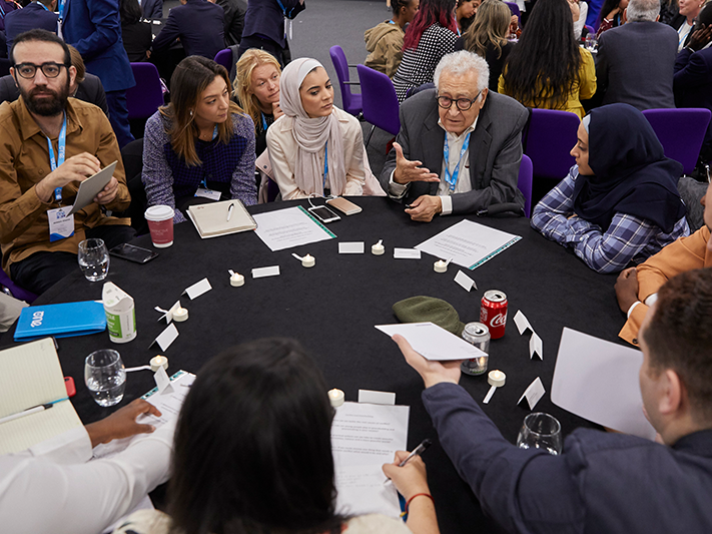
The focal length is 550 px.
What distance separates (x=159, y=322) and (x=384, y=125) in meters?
3.38

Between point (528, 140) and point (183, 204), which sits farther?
point (528, 140)

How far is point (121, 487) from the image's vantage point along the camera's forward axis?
1.06m

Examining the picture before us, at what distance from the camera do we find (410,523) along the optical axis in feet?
3.53

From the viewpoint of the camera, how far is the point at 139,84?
4.59 m

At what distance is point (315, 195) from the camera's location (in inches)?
106

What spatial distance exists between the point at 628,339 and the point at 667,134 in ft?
8.42

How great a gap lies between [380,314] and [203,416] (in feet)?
3.25

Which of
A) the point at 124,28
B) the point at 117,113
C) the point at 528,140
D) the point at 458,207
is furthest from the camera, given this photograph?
the point at 124,28

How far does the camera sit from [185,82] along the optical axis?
2664mm

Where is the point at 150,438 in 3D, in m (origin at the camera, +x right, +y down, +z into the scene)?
(-0.46, 0.38, 1.20)

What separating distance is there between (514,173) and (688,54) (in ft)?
10.5

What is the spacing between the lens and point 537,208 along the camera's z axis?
7.78ft

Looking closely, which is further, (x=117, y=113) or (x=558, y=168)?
(x=117, y=113)

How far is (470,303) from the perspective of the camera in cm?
181

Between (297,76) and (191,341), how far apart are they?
1753 mm

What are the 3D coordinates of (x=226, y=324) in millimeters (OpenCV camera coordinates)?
(-401, 177, 1685)

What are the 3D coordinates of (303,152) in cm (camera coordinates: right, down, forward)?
(-28, -62, 297)

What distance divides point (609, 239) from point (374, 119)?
3084 mm

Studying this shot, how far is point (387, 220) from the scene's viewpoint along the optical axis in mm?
2380

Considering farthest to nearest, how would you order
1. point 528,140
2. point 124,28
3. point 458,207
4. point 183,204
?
point 124,28
point 528,140
point 183,204
point 458,207

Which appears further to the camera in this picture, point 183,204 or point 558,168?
point 558,168

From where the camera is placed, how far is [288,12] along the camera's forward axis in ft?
16.5
